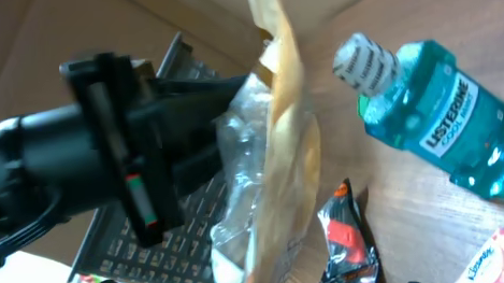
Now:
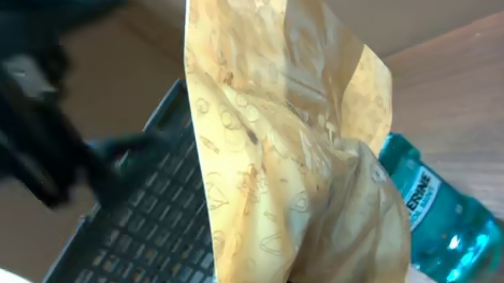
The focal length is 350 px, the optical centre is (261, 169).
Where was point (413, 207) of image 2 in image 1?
[452, 117]
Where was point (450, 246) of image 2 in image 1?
[493, 156]
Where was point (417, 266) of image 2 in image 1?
[457, 181]
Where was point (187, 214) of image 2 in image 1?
hidden
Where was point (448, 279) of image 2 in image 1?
[492, 192]
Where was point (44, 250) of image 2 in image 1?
[69, 231]
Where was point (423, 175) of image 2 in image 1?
[461, 82]
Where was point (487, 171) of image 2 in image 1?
out of view
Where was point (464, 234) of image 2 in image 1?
out of view
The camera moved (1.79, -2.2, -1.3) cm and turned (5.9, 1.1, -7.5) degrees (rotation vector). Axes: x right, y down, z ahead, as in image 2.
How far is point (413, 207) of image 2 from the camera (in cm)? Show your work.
Same point in image 1: (452, 117)
Lens distortion: small
With the camera's turn undone = (452, 117) rotated by (-5.9, -1.1, 7.5) degrees = (445, 178)
Shift in x = 445 − 413 = 32 px
Pixels from centre = 445 − 261 = 184 px
Depth = (focal length × move right − pixels from centre × move ahead) ÷ shift = (350 × 1.79 − 184 × (-1.3)) ÷ 32 = (626.5 − (-239.2)) ÷ 32 = 865.7 ÷ 32 = 27.1 cm
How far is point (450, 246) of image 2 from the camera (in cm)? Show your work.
Same point in image 1: (493, 156)
Lens distortion: small
With the camera's turn undone = (493, 156) rotated by (-5.9, -1.1, 7.5) degrees = (482, 222)
Shift in x = 482 − 450 = 32 px
Pixels from centre = 482 − 261 = 221 px
Depth = (focal length × move right − pixels from centre × move ahead) ÷ shift = (350 × 1.79 − 221 × (-1.3)) ÷ 32 = (626.5 − (-287.3)) ÷ 32 = 913.8 ÷ 32 = 28.6 cm
